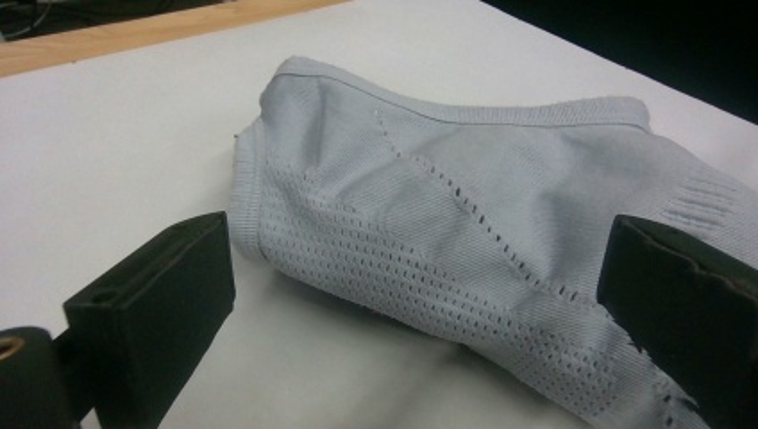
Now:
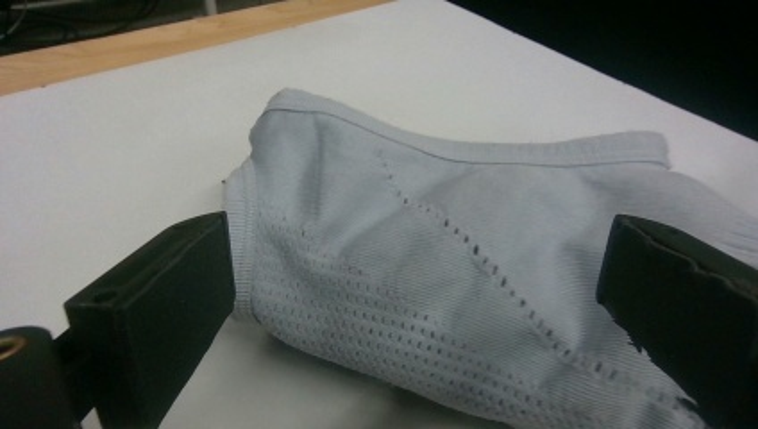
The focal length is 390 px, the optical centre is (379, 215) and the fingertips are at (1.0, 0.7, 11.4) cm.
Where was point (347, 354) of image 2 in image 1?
[341, 283]
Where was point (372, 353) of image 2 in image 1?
[363, 281]
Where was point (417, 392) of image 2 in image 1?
[402, 318]
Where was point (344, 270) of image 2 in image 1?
[339, 209]
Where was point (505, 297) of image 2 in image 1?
[482, 232]
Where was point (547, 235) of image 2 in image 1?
[526, 183]
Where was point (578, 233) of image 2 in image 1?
[555, 183]
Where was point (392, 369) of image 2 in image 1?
[381, 296]
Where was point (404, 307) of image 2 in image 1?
[392, 240]
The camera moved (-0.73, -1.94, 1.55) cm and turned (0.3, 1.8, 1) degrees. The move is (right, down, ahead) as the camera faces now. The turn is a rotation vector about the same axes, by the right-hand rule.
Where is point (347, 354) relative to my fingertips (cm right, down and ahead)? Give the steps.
Same point in image 1: (341, 283)
Lens distortion: small
Corrected for the turn = (341, 283) rotated by (-0.3, -1.8, -1) degrees = (330, 286)
Disparity in y = 286 - 354 = -68 px
Pixels from centre = 286 - 215 = 71 px
Depth = (focal length · move down - pixels from centre · move ahead) / disparity = (390 · (-1.94) - 71 · 1.55) / (-68) = (-756.6 - 110.05) / (-68) = -866.65 / (-68) = 12.7 cm
Right of the camera = (x - centre x) · depth / focal length = (347 - 379) · 12.7 / 390 = -1.0 cm
Down from the camera = (y - centre y) · depth / focal length = (354 - 215) · 12.7 / 390 = 4.5 cm
Offset = (right, down, depth) - fingertips = (-1.0, 4.5, 12.7) - (1.0, 0.7, 11.4) = (-2.0, 3.8, 1.3) cm
Would closing now pinch that exact spot? no
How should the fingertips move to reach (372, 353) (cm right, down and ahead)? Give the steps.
Same point in image 1: (363, 281)
Lens distortion: small
Corrected for the turn = (363, 281) rotated by (-0.3, -1.8, -1) degrees = (352, 284)
Disparity in y = 284 - 353 = -69 px
Pixels from centre = 284 - 215 = 69 px
Depth = (focal length · move down - pixels from centre · move ahead) / disparity = (390 · (-1.94) - 69 · 1.55) / (-69) = (-756.6 - 106.95) / (-69) = -863.55 / (-69) = 12.5 cm
Right of the camera = (x - centre x) · depth / focal length = (372 - 379) · 12.5 / 390 = -0.2 cm
Down from the camera = (y - centre y) · depth / focal length = (353 - 215) · 12.5 / 390 = 4.4 cm
Offset = (right, down, depth) - fingertips = (-0.2, 4.4, 12.5) - (1.0, 0.7, 11.4) = (-1.2, 3.7, 1.1) cm
Would closing now pinch that exact spot? no
